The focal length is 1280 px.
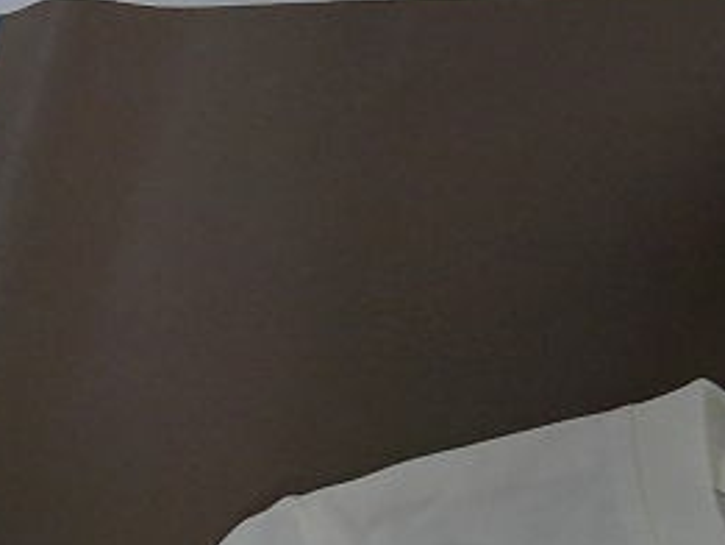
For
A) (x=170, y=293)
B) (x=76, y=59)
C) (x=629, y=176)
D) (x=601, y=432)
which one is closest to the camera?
(x=601, y=432)

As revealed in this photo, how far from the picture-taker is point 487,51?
0.465 meters

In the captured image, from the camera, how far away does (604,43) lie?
45.1cm

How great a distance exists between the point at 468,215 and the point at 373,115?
0.057 metres

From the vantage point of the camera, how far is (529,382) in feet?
1.353

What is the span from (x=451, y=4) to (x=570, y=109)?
0.066 metres

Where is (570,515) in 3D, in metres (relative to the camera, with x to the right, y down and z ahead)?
(0.061, 0.073, 0.391)

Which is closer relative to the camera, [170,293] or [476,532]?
[476,532]

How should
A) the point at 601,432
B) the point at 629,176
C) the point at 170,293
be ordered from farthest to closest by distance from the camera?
the point at 170,293, the point at 629,176, the point at 601,432

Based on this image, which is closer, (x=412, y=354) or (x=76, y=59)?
(x=412, y=354)

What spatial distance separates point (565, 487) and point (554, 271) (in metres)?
0.071

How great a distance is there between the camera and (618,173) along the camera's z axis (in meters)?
0.430

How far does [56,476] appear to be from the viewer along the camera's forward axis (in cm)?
45.7

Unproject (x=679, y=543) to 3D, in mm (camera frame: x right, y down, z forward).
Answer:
(89, 77, 378)

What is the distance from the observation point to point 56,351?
0.478 metres

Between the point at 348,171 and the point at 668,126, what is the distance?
0.355ft

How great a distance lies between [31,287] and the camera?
1.624 ft

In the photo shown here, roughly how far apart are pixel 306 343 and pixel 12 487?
0.124m

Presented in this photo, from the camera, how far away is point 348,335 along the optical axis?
17.34 inches

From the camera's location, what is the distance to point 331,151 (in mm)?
471

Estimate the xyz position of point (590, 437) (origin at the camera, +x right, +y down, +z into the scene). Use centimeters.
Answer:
(6.8, 5.0, 39.9)

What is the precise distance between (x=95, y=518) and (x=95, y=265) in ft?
0.329

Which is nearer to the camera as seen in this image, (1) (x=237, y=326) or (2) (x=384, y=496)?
(2) (x=384, y=496)
